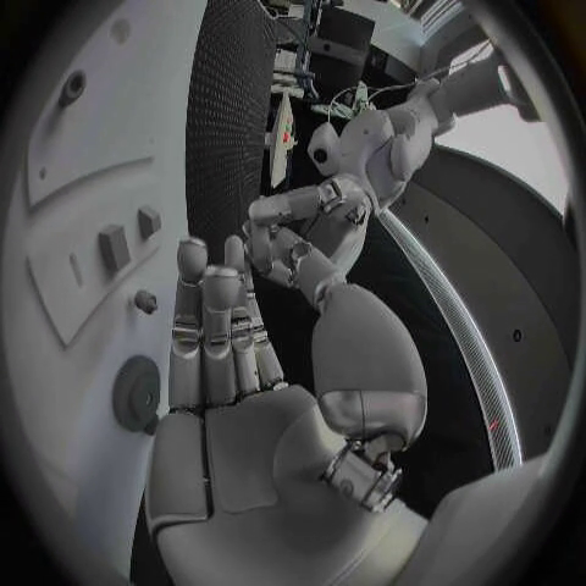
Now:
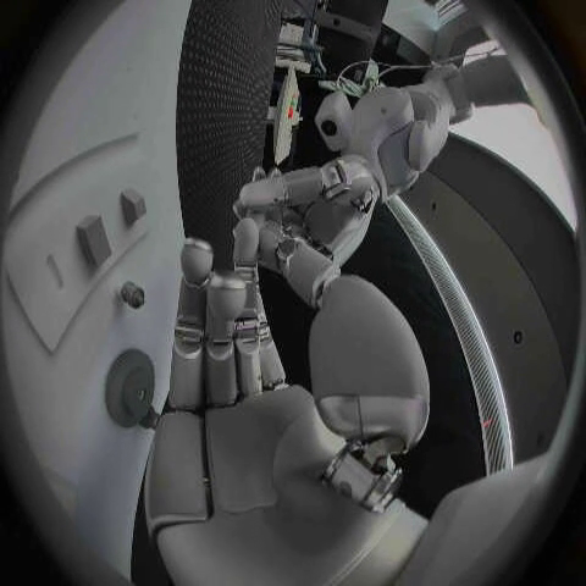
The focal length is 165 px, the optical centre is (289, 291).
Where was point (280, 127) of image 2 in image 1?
[276, 152]
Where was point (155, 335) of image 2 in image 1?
[163, 344]
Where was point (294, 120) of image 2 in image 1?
[289, 144]
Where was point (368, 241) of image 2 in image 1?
[365, 254]
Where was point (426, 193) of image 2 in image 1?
[418, 207]
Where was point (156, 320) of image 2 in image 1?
[165, 330]
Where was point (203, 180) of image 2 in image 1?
[207, 202]
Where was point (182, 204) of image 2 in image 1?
[189, 223]
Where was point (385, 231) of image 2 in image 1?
[380, 246]
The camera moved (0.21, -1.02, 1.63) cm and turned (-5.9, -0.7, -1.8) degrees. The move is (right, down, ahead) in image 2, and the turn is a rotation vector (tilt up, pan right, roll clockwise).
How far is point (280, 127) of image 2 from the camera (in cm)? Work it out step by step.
Same point in image 1: (276, 152)
Lens distortion: too large to triangulate
Depth by eye ≈ 90.6 cm
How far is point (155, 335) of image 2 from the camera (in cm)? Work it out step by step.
Same point in image 1: (163, 344)
Lens distortion: too large to triangulate
Depth by eye ≈ 14.4 cm
